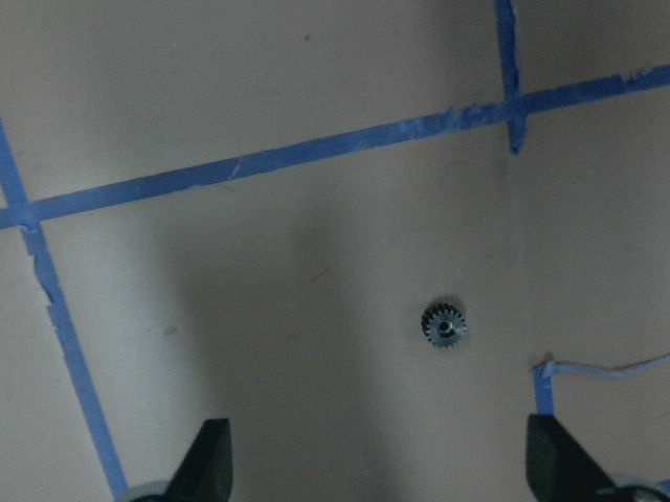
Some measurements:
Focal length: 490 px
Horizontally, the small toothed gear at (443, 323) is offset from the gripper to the right.
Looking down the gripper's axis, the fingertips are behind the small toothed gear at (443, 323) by 3.8 in.
